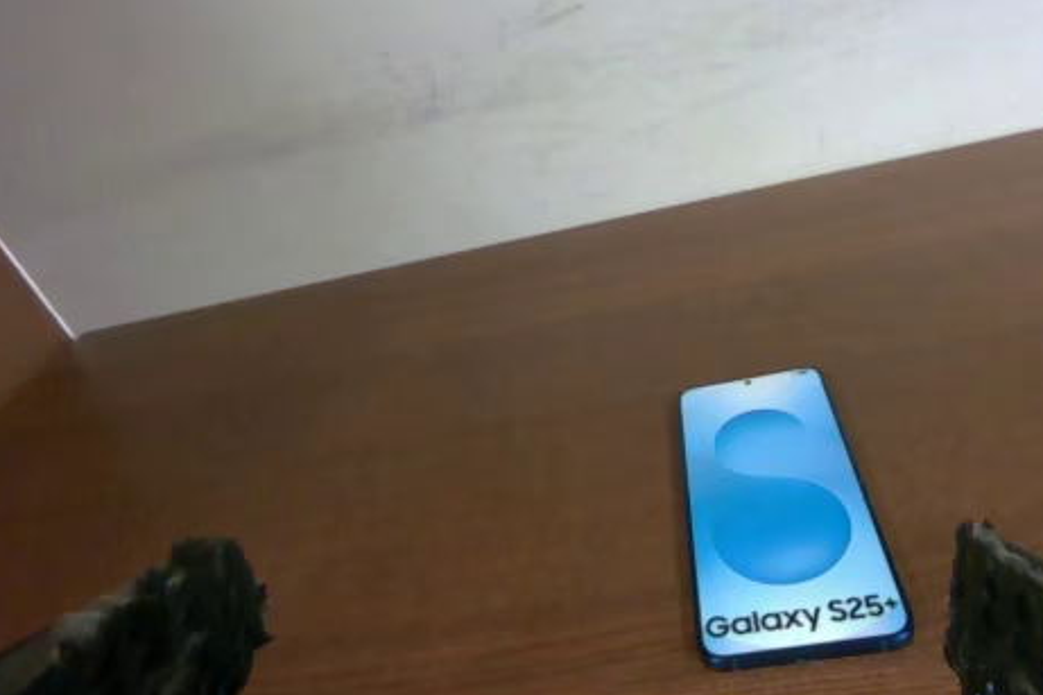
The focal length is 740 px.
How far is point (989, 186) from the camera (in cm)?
52.1
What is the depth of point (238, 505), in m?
0.409
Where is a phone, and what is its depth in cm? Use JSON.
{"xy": [799, 589], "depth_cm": 27.7}
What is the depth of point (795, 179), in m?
0.607
